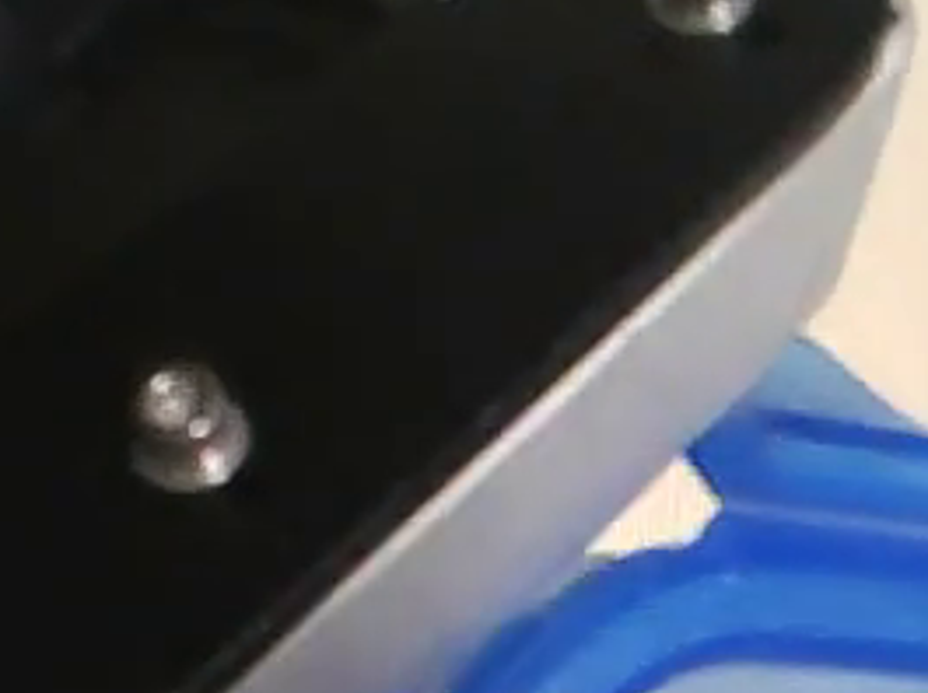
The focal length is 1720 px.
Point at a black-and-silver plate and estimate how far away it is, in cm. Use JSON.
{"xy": [372, 386], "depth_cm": 9.2}
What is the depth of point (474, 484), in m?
0.090
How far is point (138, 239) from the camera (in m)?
0.102
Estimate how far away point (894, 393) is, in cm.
35.8
